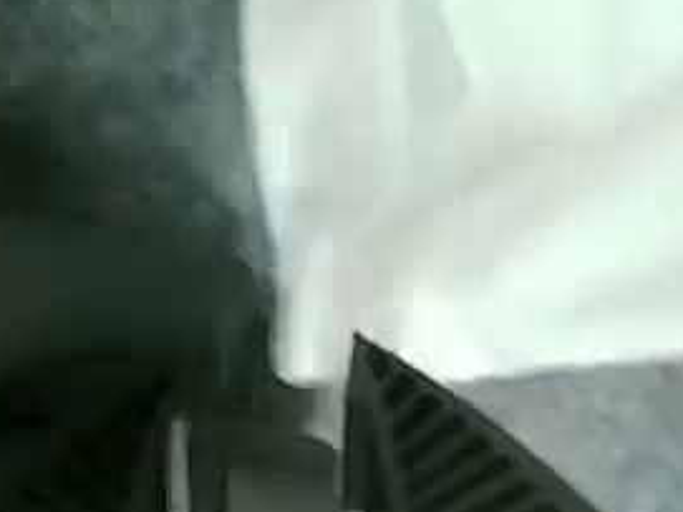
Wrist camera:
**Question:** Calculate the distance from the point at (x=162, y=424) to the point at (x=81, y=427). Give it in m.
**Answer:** 0.009 meters.

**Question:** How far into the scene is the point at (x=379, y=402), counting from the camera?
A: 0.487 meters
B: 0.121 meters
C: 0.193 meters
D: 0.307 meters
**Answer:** B

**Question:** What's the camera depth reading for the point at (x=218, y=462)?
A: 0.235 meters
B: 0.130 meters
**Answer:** B

